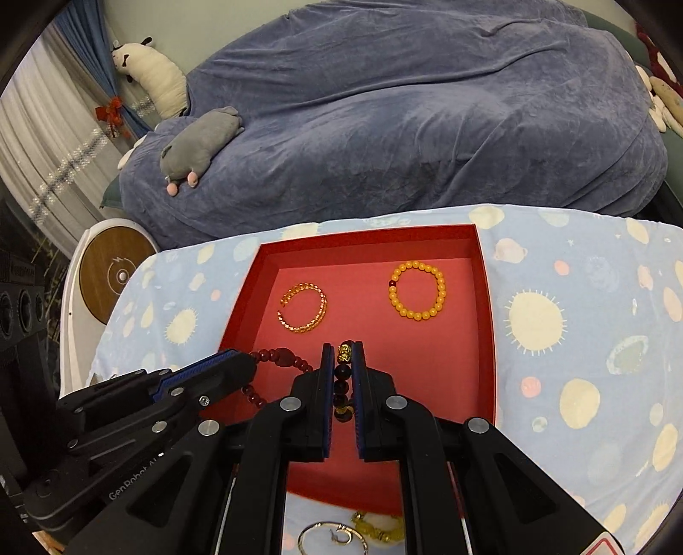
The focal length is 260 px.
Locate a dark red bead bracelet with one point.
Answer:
(282,357)

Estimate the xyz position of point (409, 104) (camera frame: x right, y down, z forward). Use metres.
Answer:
(0.193, -0.532, 0.622)

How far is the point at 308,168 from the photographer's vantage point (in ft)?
2.31

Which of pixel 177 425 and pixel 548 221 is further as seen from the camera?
pixel 548 221

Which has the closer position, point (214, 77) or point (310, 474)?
point (310, 474)

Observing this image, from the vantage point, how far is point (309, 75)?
81.1 cm

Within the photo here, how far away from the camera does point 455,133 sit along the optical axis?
55.0 centimetres

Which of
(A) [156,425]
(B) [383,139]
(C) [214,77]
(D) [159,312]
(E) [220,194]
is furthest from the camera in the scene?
(C) [214,77]

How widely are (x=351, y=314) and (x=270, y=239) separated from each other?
0.633 ft

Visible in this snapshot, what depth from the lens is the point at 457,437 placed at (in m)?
0.07

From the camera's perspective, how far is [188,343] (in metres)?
0.32

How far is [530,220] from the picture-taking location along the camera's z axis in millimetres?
259

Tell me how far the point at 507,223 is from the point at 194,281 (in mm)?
472

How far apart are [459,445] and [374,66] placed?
1.10 metres

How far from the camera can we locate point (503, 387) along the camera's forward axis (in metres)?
0.18

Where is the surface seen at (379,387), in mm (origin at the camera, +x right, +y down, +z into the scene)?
(13, 37, 91)

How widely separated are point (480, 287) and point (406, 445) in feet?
0.60

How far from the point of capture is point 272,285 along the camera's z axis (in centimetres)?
32.4
